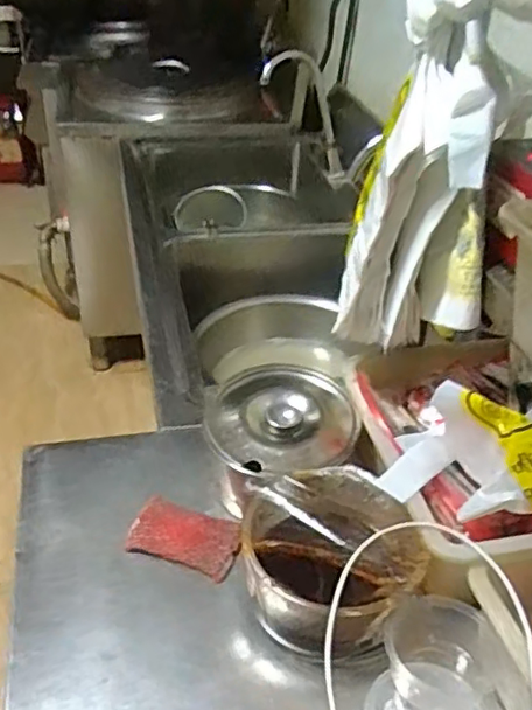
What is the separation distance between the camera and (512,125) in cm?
73.4

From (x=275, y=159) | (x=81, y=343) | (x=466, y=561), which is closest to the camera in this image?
(x=466, y=561)

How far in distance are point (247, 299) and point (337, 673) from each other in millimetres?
892

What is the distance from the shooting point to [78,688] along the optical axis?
0.640m

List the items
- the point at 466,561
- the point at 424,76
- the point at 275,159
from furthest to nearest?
1. the point at 275,159
2. the point at 424,76
3. the point at 466,561

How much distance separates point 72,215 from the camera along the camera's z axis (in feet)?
8.018

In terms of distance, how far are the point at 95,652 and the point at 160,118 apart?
5.173 ft

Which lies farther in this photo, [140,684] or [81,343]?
[81,343]

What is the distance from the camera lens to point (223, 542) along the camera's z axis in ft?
2.533

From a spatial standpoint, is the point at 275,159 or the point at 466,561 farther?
the point at 275,159

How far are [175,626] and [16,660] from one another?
0.148m

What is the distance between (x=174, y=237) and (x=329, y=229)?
0.326 metres

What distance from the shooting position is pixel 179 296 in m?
1.429

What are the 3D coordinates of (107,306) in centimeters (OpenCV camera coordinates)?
(-54.4, -16.6, 248.3)

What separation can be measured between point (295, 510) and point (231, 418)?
7.28 inches

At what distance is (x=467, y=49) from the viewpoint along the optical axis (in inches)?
26.58

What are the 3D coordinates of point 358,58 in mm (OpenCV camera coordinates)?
(231, -733, 1792)

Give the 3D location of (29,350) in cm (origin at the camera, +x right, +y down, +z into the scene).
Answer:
(-80.0, -1.3, 244.3)

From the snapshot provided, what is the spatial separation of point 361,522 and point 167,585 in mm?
212

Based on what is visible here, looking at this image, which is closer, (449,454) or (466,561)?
(466,561)

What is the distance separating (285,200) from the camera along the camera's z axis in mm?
1777

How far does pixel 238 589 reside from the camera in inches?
29.19

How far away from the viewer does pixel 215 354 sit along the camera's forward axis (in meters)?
1.461
